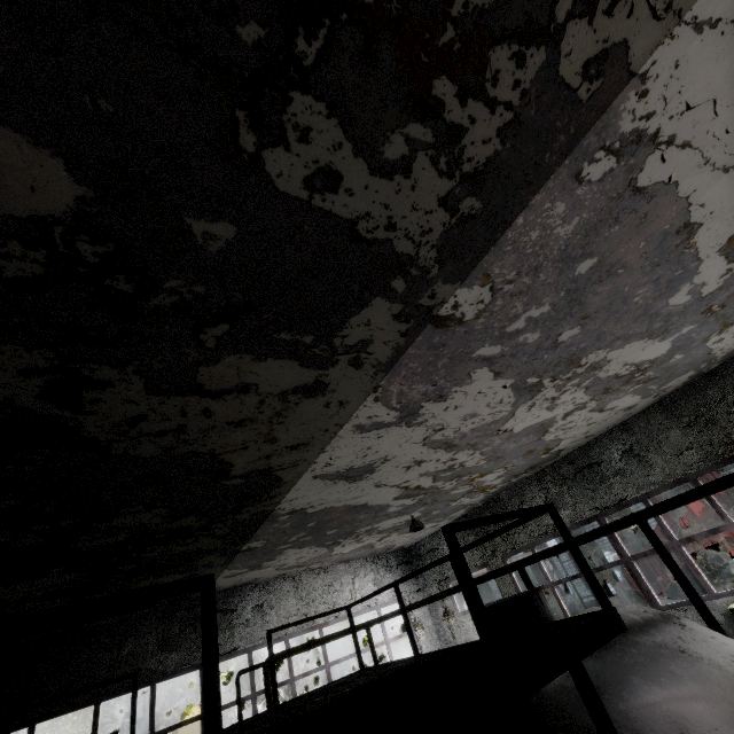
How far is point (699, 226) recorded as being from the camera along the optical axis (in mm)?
4266

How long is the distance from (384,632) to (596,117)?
17.1 meters

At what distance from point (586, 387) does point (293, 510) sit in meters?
6.69

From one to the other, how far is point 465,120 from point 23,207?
9.33 ft

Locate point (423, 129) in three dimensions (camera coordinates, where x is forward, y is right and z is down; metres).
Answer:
(2.50, 0.39, -1.62)

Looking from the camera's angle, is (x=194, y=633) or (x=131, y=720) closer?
(x=131, y=720)

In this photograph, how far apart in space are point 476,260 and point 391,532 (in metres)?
12.0

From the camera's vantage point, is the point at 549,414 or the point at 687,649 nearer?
the point at 687,649

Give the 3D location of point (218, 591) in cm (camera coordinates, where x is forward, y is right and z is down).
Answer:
(1255, -508, 767)

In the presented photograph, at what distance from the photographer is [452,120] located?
251 centimetres

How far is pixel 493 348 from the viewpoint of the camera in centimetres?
509

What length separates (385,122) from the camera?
240 cm

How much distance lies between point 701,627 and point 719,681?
89 centimetres

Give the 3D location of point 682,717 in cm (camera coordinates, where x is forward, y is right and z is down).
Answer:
(282, 243, 269)

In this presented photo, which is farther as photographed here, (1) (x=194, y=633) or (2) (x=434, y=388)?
(1) (x=194, y=633)

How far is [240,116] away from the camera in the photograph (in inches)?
84.3

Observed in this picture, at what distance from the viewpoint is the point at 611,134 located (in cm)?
296

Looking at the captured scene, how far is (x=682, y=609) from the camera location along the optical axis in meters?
8.98

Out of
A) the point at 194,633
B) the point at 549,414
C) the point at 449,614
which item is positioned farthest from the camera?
the point at 449,614

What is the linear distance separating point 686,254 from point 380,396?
4312mm

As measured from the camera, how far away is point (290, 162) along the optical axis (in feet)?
7.93

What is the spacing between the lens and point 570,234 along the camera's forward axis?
12.3 feet

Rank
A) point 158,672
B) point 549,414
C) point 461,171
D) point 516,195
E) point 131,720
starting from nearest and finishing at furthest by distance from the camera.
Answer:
point 461,171 → point 516,195 → point 131,720 → point 549,414 → point 158,672
